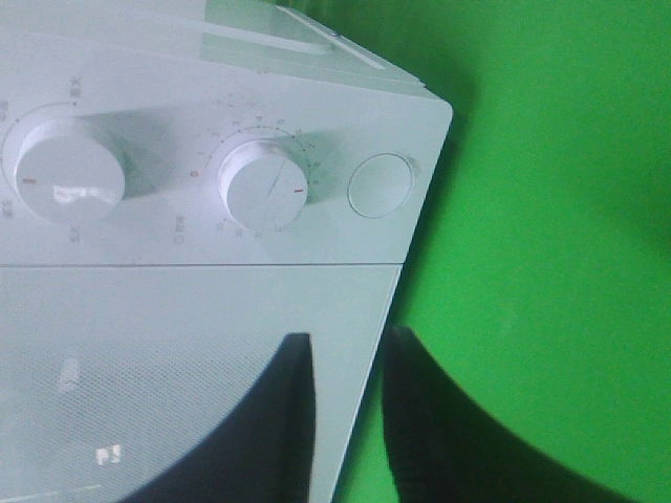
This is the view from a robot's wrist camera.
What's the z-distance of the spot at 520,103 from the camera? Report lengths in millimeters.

239 millimeters

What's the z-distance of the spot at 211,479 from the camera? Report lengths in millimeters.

63 millimeters

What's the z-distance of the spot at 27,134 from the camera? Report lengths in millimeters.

193 millimeters

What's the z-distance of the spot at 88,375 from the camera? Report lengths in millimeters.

263 millimeters

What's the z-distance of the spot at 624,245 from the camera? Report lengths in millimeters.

187 millimeters

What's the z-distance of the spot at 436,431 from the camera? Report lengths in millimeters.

80 millimeters

